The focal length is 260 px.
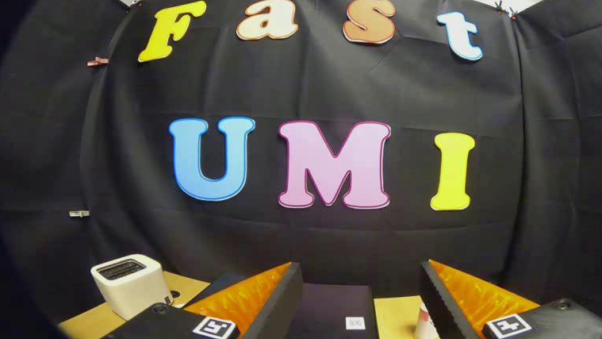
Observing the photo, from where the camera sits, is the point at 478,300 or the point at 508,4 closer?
the point at 478,300

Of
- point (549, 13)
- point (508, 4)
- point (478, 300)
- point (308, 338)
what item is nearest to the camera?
point (478, 300)

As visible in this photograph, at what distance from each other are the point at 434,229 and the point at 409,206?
134 mm

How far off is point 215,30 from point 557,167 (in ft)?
4.726

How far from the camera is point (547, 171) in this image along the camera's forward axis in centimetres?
63.6

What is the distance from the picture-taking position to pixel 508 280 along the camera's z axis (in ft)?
2.420

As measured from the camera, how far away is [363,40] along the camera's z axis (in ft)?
2.588

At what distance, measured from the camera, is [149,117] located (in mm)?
877

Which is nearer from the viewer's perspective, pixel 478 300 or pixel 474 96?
pixel 478 300

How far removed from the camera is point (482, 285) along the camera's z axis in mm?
89

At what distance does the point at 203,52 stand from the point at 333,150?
2.162 feet

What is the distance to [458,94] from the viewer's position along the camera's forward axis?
0.764 meters

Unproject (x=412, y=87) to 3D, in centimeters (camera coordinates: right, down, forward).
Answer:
(36.8, -32.1, 78.0)

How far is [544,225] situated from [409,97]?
0.776 meters

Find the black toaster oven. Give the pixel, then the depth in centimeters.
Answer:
(329, 337), 30.0 centimeters

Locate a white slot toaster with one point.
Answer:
(129,283)

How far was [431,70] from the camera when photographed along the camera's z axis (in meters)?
0.770

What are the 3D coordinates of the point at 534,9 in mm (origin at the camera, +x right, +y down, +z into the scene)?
(979, -839, 566)

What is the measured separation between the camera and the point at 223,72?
843mm
